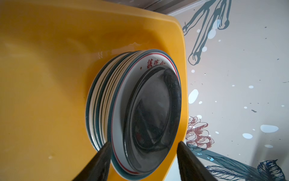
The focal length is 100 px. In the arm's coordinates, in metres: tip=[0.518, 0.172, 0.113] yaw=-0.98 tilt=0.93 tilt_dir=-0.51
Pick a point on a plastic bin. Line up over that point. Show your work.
Plastic bin: pixel (47, 78)
Going straight down, the gripper lands at: (123, 135)
Offset right in the image: about -0.050 m
Offset up in the image: about 0.059 m
Image right, in the arm's axes = (cos(yaw), sin(yaw)) = (cos(-0.98), sin(-0.98)) = (0.557, -0.830)
Image up, in the arm's axes = (-sin(yaw), cos(yaw)) = (0.830, 0.557)
Move = offset right * image right + offset up * image up = -0.050 * (0.557, -0.830) + 0.059 * (0.830, 0.557) = (0.021, 0.074) m
Goal = tip + move = (0.518, 0.172) + (0.021, 0.074) = (0.539, 0.246) m
Distance to move = sqrt(0.021^2 + 0.074^2) = 0.077 m
Lined up already (within 0.02 m)? 0.077 >= 0.02, so no
